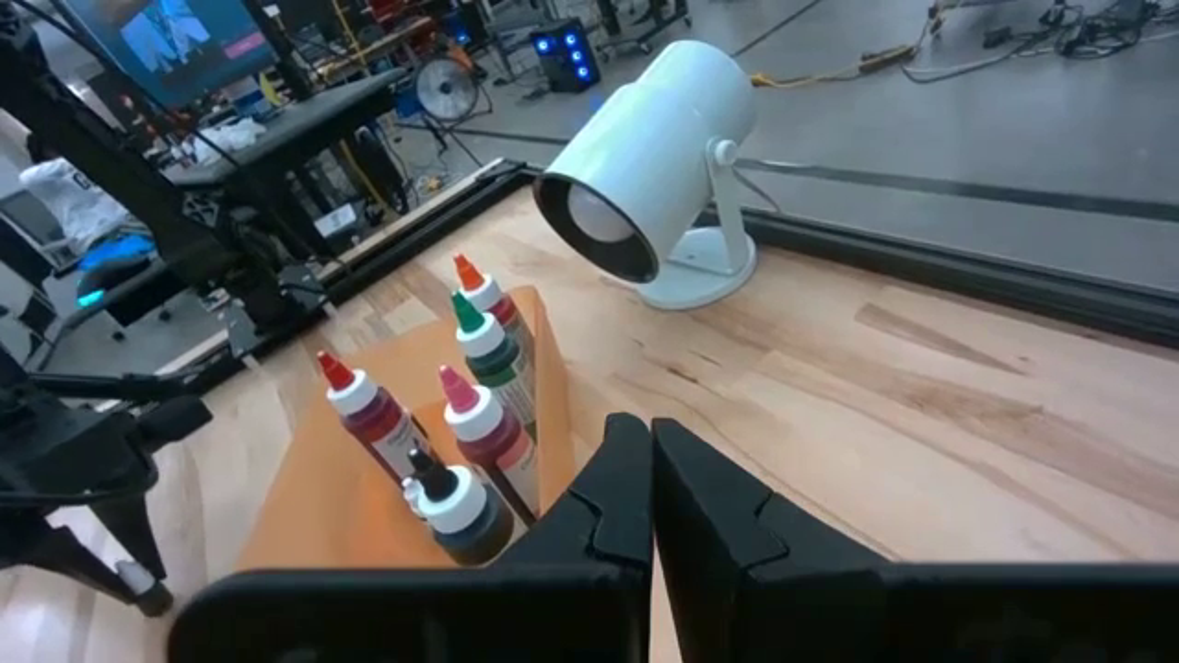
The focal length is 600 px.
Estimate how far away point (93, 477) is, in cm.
35.5
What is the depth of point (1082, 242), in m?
1.600
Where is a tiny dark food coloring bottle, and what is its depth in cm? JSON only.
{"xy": [465, 512], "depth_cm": 25.2}
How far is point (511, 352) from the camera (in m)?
0.374
